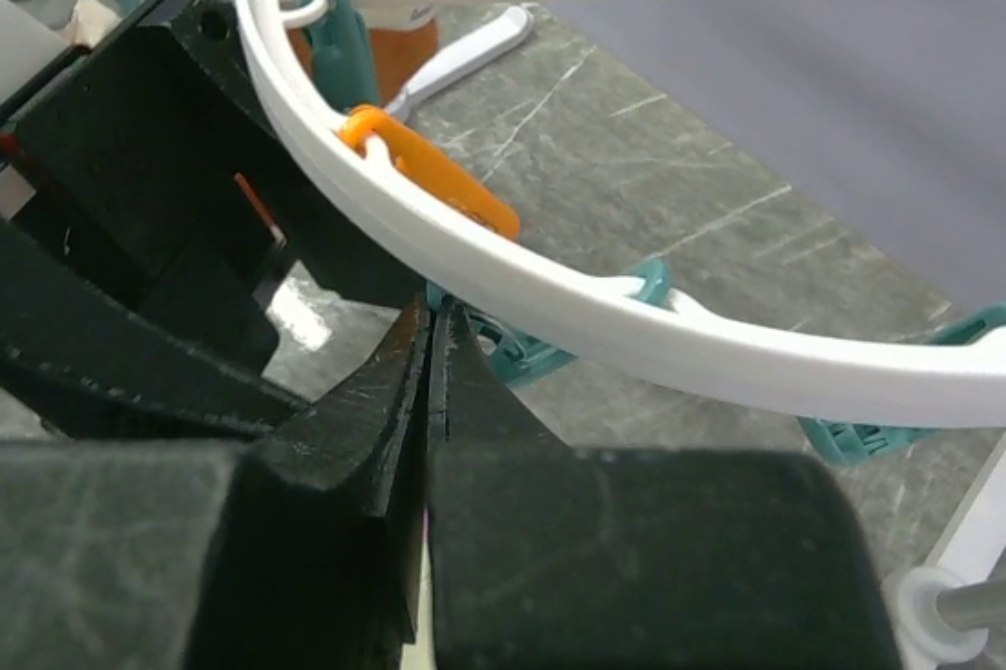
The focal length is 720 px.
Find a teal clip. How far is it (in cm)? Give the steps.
Pixel: (340, 41)
Endpoints: (312, 49), (367, 37)
Size in pixels = √((367 − 312)² + (49 − 37)²) = 56 px
True size ≈ 1.4 cm
Distance from the camera = focal length × true size / size in pixels = 720 × 1.4 / 56 = 18.0 cm
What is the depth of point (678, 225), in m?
0.649
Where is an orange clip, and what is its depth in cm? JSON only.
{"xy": [420, 161], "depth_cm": 15.6}
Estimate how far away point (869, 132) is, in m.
0.582
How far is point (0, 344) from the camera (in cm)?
13.2
